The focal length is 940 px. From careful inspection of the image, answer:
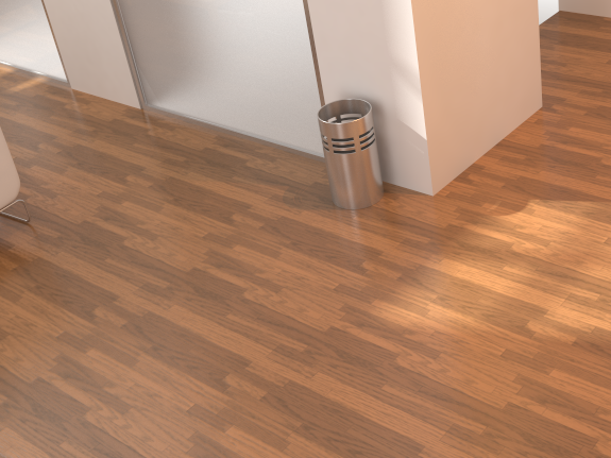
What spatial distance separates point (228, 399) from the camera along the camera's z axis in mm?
3431

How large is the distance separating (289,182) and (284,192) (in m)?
0.10

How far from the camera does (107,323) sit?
3937 millimetres

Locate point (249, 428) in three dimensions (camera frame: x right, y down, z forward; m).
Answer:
(-0.19, 0.68, 3.29)

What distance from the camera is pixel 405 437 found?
3120 mm

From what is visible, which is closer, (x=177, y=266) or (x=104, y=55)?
(x=177, y=266)

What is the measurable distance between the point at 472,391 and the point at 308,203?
151 cm

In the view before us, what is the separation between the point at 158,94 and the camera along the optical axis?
5.51 m

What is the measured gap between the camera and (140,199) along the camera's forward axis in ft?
15.6

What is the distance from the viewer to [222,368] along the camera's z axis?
11.7 feet

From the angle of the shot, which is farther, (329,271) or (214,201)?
(214,201)

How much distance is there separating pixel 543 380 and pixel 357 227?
127 centimetres

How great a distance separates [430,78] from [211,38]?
1364 mm

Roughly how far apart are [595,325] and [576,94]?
1931 millimetres

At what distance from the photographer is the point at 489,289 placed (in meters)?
3.69

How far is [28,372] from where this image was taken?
376 centimetres

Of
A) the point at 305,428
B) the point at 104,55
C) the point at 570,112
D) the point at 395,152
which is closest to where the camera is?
the point at 305,428

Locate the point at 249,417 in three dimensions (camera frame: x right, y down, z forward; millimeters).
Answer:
(-192, 651, 3334)

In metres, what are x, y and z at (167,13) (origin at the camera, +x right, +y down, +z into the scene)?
(-0.73, -1.15, 5.05)

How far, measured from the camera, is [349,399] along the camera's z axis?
10.9 feet

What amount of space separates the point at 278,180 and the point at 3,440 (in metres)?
1.83

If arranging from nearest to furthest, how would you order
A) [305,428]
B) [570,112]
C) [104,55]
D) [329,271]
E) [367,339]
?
[305,428], [367,339], [329,271], [570,112], [104,55]

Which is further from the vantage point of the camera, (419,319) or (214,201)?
(214,201)
